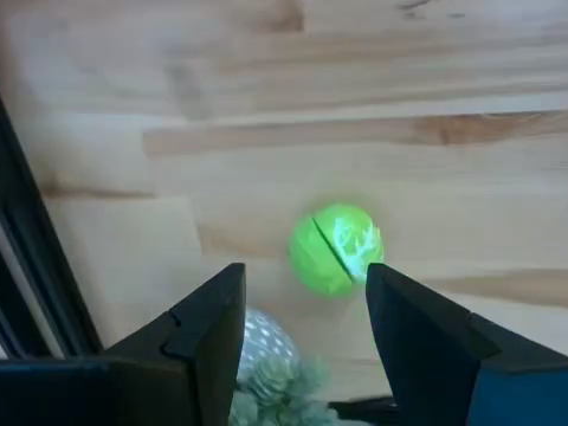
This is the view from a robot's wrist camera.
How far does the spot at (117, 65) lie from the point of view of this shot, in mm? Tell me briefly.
The camera sees the spot at (117, 65) at a depth of 209 millimetres.

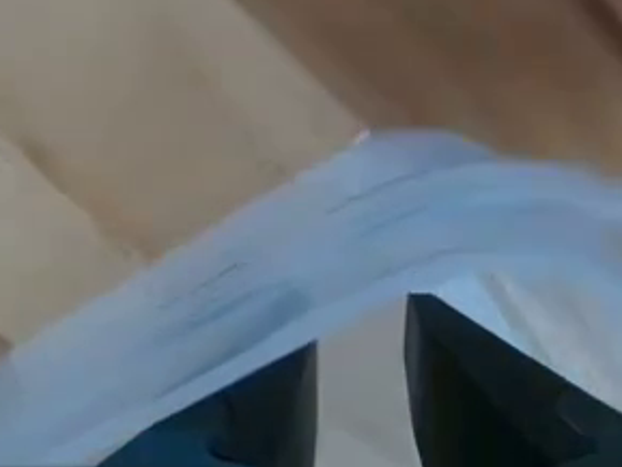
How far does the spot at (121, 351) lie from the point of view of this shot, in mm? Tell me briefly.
The camera sees the spot at (121, 351) at a depth of 153 millimetres.

